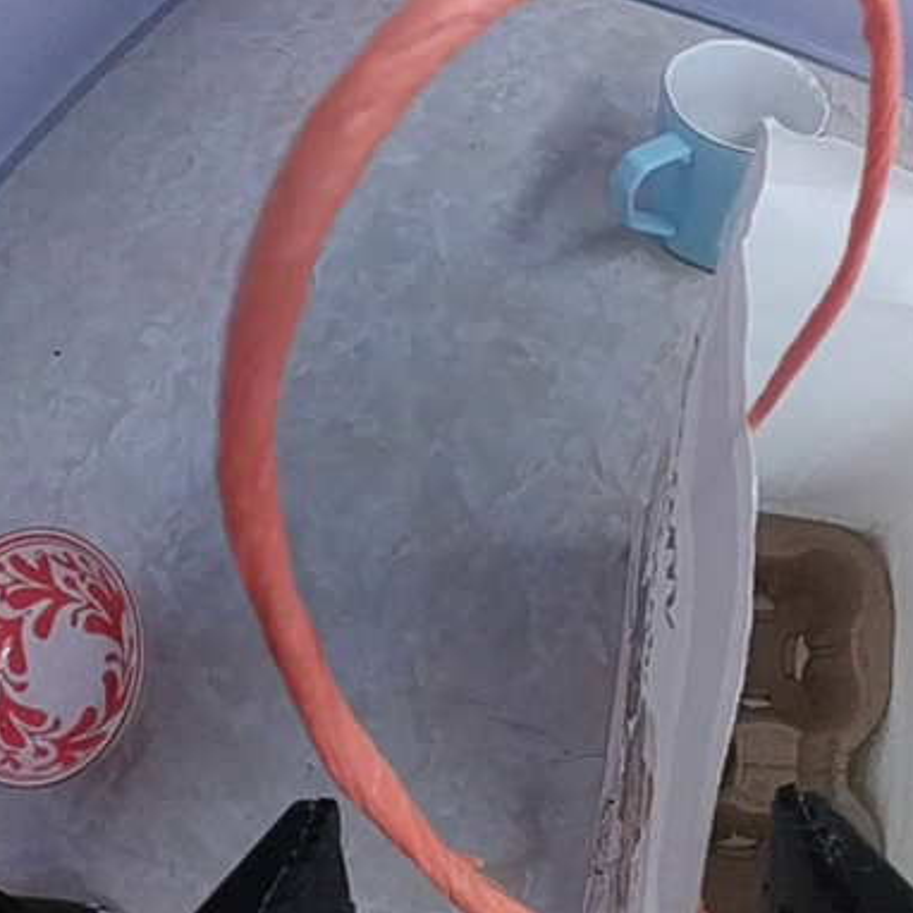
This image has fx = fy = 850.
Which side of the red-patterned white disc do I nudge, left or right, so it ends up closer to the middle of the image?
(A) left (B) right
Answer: (A) left
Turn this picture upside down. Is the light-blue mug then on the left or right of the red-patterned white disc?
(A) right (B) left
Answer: (B) left
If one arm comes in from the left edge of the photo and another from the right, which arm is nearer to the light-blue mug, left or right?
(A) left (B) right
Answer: (B) right
